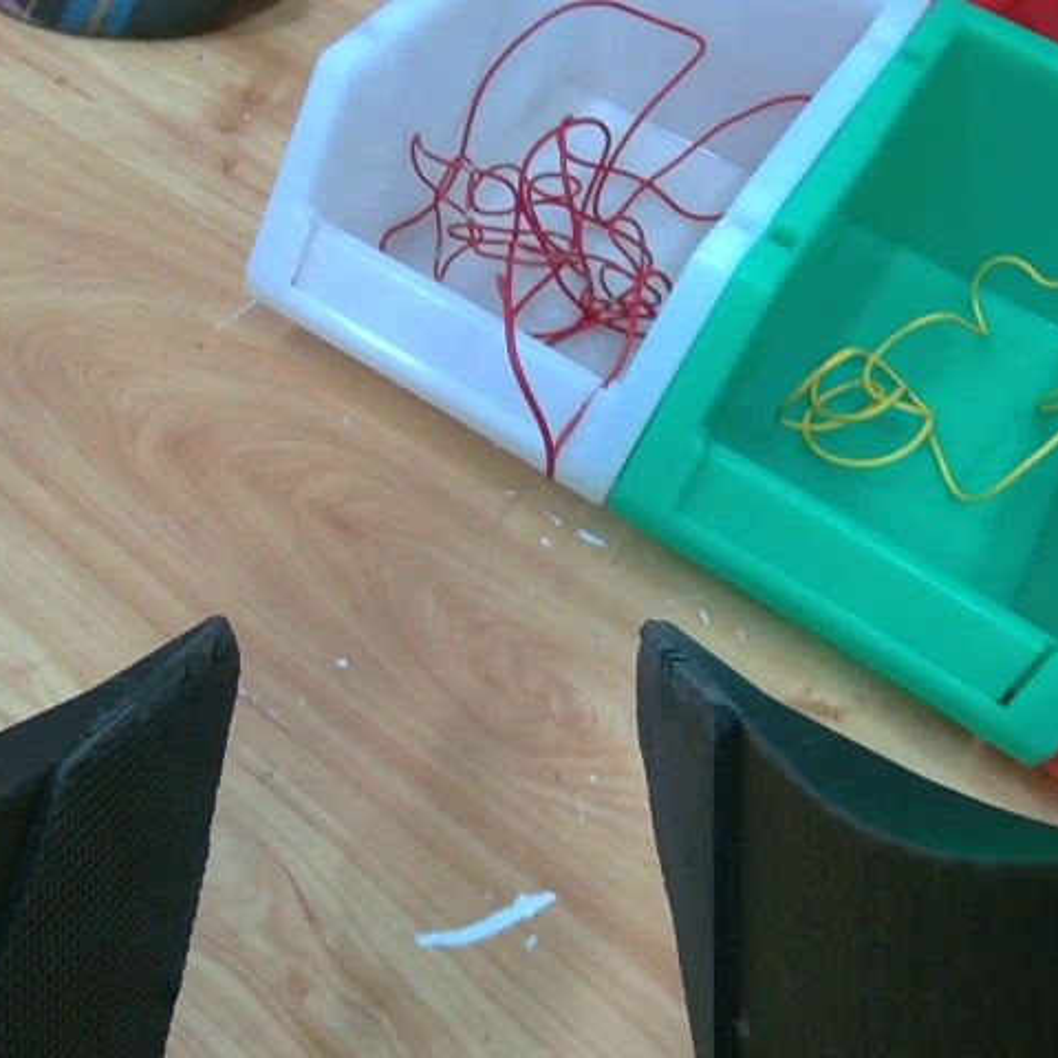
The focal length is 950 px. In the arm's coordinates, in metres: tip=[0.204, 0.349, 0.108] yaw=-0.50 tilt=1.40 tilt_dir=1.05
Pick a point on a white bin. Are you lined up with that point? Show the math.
White bin: pixel (397, 76)
Spot straight below the gripper: (421, 802)
Offset right in the picture: about -0.014 m
Offset up in the picture: about 0.179 m
Picture right, in the arm's axes = (cos(yaw), sin(yaw)) = (cos(-0.50), sin(-0.50)) = (0.878, -0.479)
Picture up, in the arm's axes = (-sin(yaw), cos(yaw)) = (0.479, 0.878)
Move = offset right * picture right + offset up * picture up = -0.014 * (0.878, -0.479) + 0.179 * (0.479, 0.878) = (0.073, 0.164) m
Target = tip + move = (0.204, 0.349) + (0.073, 0.164) = (0.277, 0.513) m
Length of the move = sqrt(0.073^2 + 0.164^2) = 0.180 m
Lined up (within 0.02 m)? 0.180 >= 0.02, so no
